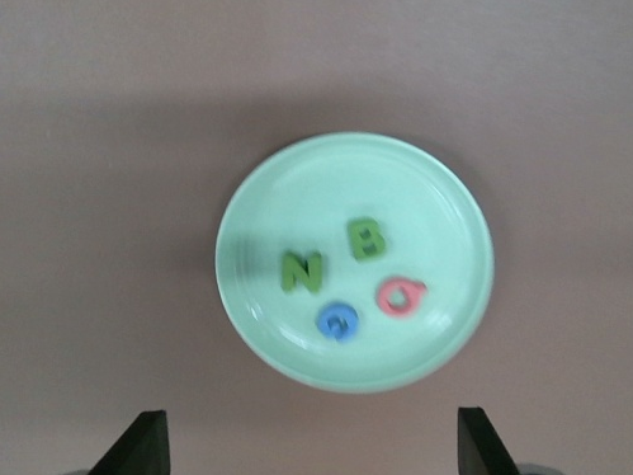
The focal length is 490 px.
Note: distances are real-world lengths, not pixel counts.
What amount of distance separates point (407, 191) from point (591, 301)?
0.557 ft

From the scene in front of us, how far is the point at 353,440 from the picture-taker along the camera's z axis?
0.428 metres

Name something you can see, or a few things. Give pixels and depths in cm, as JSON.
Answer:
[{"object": "plate", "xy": [444, 313], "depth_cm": 37.2}]

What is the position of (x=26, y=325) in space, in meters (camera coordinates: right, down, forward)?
(-0.242, 0.074, 0.422)

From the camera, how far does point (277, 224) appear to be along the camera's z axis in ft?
1.209

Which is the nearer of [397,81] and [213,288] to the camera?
[397,81]

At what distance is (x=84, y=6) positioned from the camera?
0.338 m

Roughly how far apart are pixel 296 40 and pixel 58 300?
281 mm

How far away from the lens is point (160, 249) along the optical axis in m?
0.388

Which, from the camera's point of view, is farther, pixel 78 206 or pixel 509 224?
pixel 78 206

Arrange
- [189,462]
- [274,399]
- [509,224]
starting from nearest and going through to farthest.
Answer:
[509,224] → [274,399] → [189,462]

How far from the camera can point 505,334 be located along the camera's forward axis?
1.253ft

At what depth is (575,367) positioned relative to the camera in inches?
15.16

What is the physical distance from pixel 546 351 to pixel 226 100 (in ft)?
1.023

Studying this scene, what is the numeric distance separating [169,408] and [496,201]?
0.324 meters

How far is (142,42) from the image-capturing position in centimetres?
34.1

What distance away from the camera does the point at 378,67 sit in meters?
0.330

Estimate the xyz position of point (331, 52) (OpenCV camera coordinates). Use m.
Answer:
(0.010, -0.124, 0.330)
